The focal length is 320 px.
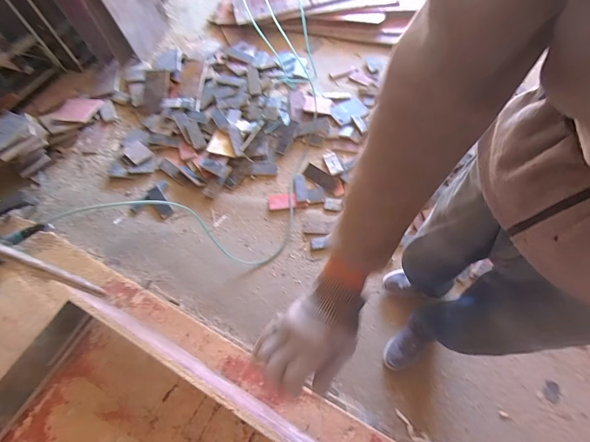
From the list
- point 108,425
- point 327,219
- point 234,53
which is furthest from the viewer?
point 234,53

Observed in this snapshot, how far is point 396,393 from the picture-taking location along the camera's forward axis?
1.095 meters

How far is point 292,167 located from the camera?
5.377 ft

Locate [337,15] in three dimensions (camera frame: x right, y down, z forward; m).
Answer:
(0.289, -1.416, 2.177)

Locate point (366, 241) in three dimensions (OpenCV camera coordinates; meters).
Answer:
(0.085, 0.024, 0.376)

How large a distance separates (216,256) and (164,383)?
2.691ft

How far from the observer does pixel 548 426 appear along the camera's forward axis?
101.9cm

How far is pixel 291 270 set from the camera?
136.6cm

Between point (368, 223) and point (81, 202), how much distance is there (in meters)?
1.704

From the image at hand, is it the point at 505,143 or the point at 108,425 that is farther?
the point at 108,425

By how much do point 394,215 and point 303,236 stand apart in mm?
1077

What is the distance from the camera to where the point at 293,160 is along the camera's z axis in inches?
65.05

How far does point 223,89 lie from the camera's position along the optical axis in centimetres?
187.7

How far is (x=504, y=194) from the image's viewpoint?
42.0 cm

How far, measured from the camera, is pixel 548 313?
496mm

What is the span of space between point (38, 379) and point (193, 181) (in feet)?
3.602

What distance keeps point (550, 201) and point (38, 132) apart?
2081 mm

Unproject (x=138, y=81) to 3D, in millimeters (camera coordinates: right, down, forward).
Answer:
(-956, -855, 1941)

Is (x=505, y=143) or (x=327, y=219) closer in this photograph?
(x=505, y=143)

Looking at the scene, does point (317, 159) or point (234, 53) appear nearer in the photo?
point (317, 159)

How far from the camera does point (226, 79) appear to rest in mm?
1924

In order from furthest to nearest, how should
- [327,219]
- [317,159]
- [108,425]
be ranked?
1. [317,159]
2. [327,219]
3. [108,425]

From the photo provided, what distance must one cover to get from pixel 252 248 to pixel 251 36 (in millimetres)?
1586
